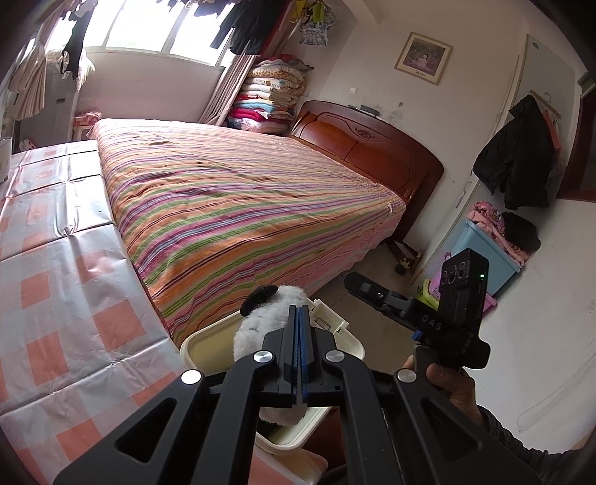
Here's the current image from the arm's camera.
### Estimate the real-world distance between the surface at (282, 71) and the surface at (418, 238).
231.4 centimeters

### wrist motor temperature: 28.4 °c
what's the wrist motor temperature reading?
28.4 °c

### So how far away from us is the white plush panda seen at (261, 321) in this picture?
13.1 centimeters

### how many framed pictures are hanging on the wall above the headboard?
just one

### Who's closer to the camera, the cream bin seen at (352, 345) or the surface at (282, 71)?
the cream bin seen at (352, 345)

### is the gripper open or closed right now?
the gripper looks closed, with its jaws together in the middle.

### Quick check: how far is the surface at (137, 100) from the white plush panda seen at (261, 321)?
279.5 centimeters

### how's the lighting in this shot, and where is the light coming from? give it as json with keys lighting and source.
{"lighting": "daylight, bright near the window", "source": "window at the back left"}

